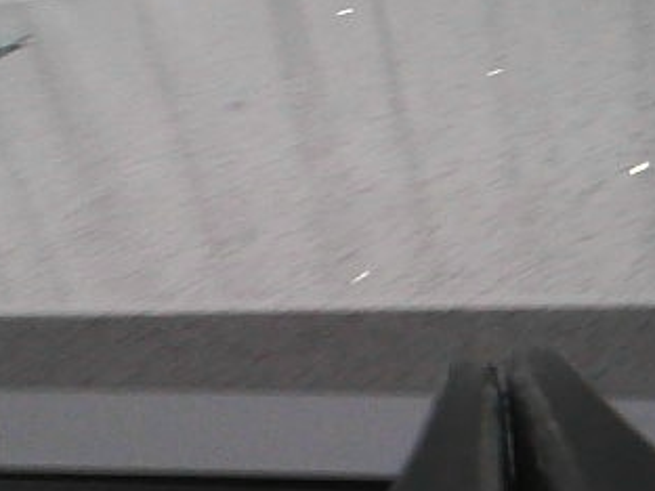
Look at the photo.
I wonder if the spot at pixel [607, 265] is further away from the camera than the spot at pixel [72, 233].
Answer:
No.
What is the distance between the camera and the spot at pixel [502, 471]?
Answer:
89 millimetres.
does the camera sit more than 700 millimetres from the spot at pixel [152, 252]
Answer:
No.
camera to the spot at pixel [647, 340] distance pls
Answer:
340 millimetres.
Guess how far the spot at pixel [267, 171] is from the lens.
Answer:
513 millimetres.
